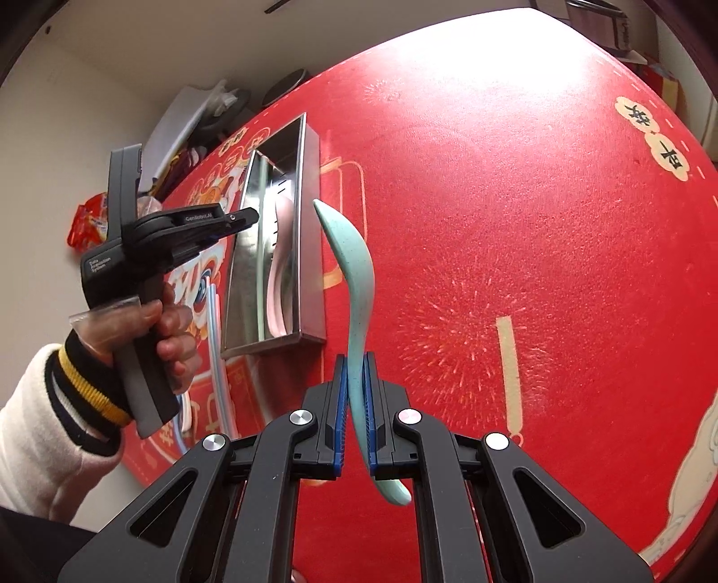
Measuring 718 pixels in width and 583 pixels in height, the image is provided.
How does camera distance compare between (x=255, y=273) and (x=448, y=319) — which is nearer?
(x=448, y=319)

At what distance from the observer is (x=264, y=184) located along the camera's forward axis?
323 millimetres

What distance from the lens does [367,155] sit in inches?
10.15

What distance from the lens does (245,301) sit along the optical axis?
255 mm

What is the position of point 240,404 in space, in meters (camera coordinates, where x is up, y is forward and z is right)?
(-0.106, 0.247, -0.113)

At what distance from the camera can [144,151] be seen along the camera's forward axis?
806mm

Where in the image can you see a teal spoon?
[352,268]

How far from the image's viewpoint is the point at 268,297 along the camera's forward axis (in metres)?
0.24

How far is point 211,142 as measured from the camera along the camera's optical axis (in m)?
0.92

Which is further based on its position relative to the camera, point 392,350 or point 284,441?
point 392,350

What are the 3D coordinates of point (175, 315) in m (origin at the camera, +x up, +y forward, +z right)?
(-0.013, 0.176, -0.133)

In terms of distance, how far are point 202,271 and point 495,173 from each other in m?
0.39

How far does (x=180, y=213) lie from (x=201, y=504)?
0.591ft

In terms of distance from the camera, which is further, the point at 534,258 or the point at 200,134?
the point at 200,134

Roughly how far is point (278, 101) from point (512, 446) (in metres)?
0.64

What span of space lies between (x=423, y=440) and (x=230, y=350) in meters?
0.19

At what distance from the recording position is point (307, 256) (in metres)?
0.22

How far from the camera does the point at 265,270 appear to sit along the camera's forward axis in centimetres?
28.2
